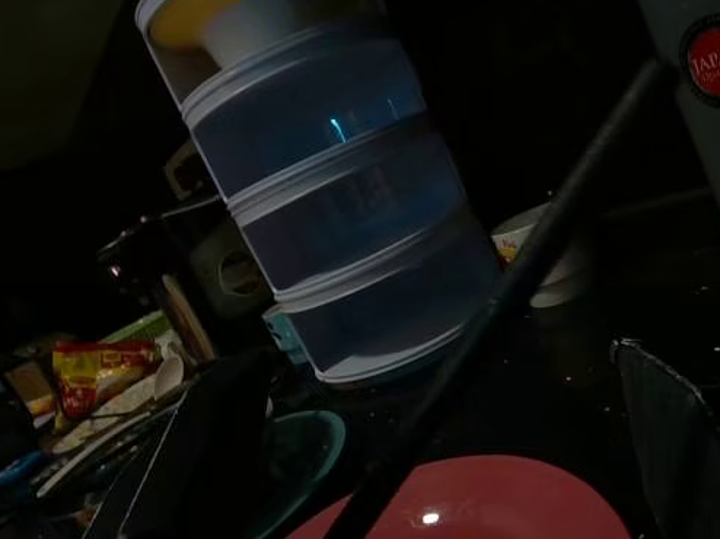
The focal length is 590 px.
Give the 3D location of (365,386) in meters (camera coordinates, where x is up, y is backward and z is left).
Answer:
(-0.113, -0.567, -0.005)

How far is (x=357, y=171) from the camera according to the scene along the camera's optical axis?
0.57m

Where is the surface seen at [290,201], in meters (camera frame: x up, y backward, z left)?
(0.065, -0.566, 0.066)

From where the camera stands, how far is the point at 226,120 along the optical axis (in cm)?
59.2

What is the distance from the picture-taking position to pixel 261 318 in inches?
32.91

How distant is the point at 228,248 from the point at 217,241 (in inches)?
0.66

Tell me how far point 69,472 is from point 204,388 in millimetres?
653

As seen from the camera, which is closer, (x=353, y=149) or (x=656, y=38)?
(x=656, y=38)

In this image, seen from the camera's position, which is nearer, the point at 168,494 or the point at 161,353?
the point at 168,494

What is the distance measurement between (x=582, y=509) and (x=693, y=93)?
0.22 m

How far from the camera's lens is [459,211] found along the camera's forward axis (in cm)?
62.5

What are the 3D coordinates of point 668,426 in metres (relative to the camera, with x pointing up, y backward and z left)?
(-0.023, -0.084, -0.046)

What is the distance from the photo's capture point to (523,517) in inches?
9.94

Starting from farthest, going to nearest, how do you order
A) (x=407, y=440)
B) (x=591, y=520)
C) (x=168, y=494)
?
(x=591, y=520)
(x=407, y=440)
(x=168, y=494)

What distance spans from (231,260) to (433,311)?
35.5cm

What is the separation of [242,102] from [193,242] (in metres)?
0.30

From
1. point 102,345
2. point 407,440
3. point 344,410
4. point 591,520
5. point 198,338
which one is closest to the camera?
point 407,440

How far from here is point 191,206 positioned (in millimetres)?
801

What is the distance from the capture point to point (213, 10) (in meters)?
0.59

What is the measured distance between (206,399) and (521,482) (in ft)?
0.73

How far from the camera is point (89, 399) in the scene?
1060 mm

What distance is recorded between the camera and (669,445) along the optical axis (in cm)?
8.4

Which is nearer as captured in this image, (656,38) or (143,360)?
(656,38)
